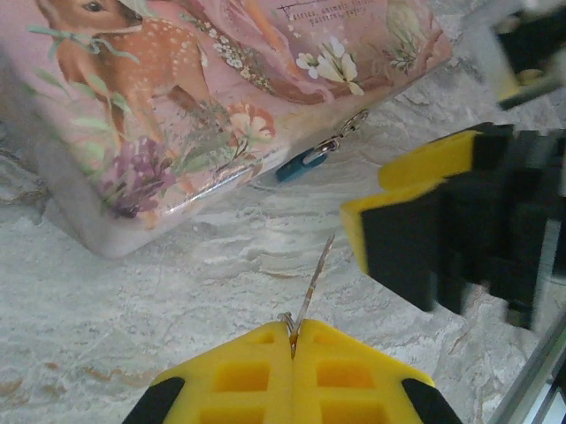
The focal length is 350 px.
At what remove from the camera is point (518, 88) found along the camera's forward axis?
125 mm

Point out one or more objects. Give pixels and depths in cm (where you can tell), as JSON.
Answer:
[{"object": "thin key", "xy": [314, 278]}, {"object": "small blue padlock", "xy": [301, 163], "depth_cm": 20.9}]

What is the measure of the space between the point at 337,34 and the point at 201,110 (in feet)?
0.303

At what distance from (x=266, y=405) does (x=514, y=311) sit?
0.126 metres

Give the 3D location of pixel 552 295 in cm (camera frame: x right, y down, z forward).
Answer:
(30.1, 9.4, 38.9)

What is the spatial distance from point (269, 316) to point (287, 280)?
1.00 inches

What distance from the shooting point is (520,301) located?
0.430 feet

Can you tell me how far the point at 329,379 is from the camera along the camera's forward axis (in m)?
0.072

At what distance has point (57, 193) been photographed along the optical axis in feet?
0.497

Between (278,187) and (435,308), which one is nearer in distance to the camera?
(435,308)

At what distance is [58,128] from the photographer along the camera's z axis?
9.6cm

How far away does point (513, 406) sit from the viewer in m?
0.299

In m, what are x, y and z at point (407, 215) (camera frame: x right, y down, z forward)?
(0.050, 0.001, 0.144)

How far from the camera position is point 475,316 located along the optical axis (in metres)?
0.304

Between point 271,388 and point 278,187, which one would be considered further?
point 278,187

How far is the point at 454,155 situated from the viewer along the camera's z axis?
0.198 metres

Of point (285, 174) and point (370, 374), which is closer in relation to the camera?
point (370, 374)

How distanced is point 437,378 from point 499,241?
0.175m
